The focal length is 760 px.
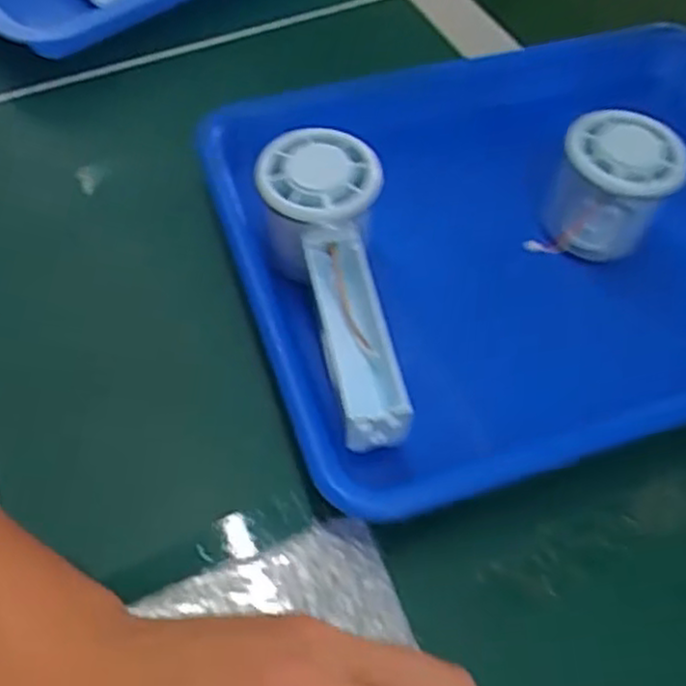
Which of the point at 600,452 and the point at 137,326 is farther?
the point at 137,326

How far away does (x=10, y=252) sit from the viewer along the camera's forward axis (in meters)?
0.493

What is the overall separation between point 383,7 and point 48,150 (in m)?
0.259

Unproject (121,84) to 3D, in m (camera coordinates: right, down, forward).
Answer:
(-0.143, -0.167, 0.477)

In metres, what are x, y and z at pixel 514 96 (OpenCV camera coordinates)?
(0.109, -0.157, 0.476)

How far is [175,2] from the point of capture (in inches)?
19.36

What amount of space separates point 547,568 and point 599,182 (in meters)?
0.183

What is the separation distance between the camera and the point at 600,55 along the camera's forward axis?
482mm

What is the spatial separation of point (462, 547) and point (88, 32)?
0.383 meters

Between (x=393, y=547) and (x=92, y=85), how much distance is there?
34.2 cm

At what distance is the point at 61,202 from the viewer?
1.532 feet

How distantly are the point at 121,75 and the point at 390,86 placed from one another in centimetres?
17.6

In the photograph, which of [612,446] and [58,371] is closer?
[612,446]

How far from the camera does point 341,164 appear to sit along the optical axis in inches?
13.98

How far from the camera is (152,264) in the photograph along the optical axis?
0.488m

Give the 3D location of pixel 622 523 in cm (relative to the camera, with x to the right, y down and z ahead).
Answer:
(12.0, 7.8, 33.4)

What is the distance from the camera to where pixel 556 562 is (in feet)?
1.066

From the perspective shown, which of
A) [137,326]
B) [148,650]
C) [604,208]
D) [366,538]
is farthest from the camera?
[137,326]

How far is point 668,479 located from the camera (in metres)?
0.343

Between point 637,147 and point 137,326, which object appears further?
point 137,326

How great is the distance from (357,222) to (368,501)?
12.4 centimetres

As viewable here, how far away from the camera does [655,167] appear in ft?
1.232

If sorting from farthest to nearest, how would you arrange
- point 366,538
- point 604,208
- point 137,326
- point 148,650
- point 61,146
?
point 137,326
point 61,146
point 604,208
point 366,538
point 148,650
